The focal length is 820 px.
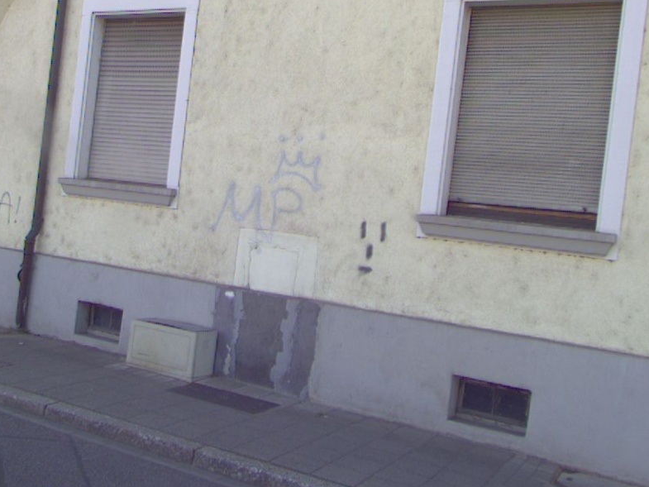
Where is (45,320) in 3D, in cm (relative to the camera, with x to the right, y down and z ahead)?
(-303, 80, 857)

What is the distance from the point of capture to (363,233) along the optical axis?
7.20 metres

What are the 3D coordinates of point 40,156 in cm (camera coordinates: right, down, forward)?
(-319, -94, 884)

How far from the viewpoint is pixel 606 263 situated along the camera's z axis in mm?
6415

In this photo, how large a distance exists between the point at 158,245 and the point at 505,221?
11.0ft

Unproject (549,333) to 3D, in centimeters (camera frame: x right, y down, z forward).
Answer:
(170, 66, 654)

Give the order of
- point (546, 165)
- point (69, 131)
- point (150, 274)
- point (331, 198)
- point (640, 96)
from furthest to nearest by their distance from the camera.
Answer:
point (69, 131)
point (150, 274)
point (331, 198)
point (546, 165)
point (640, 96)

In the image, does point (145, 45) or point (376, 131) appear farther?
point (145, 45)

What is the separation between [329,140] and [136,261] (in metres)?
2.39

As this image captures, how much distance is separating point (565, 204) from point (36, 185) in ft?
18.2

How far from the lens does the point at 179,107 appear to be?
802 centimetres

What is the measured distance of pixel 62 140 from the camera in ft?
28.5

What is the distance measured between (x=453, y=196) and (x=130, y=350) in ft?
11.5

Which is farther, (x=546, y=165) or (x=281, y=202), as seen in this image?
(x=281, y=202)

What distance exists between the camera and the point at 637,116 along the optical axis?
6.38 m

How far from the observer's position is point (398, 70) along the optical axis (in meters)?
7.12

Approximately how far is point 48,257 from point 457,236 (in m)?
4.48

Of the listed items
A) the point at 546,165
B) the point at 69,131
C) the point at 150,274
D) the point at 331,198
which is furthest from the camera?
the point at 69,131

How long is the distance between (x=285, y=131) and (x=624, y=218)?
295 cm

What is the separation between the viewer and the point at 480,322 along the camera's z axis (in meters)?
6.78

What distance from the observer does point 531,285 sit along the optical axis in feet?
21.7

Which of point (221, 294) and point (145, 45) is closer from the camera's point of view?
point (221, 294)

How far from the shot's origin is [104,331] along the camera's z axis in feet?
27.8
